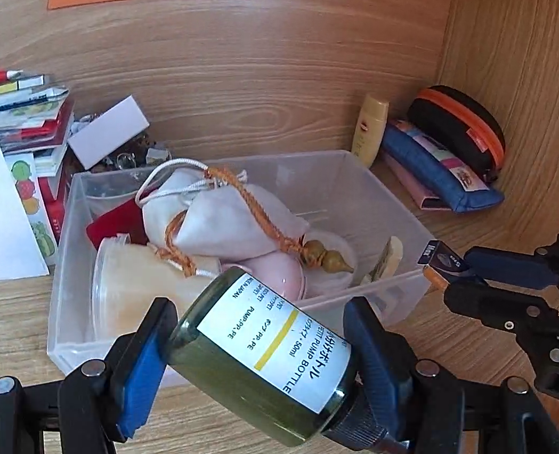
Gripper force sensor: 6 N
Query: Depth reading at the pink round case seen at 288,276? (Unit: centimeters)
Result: From where the picture was taken, the pink round case seen at 288,276 is about 20.6 centimetres away.
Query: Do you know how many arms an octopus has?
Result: An octopus has eight arms.
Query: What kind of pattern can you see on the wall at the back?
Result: The wall has a brown wood-grain pattern.
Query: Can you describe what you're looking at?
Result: My black gripper is holding a green bottle with a white label in front of a translucent bin of assorted items on a wooden surface.
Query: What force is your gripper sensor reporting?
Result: 6 N
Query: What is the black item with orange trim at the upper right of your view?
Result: It is a zippered pouch or case.
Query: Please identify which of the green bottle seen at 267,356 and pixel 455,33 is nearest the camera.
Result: Of the green bottle seen at 267,356 and pixel 455,33, the shallower in depth is the green bottle seen at 267,356.
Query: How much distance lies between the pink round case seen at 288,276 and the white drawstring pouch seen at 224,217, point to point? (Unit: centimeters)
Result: The Euclidean distance from the pink round case seen at 288,276 to the white drawstring pouch seen at 224,217 measures 7.0 centimetres.
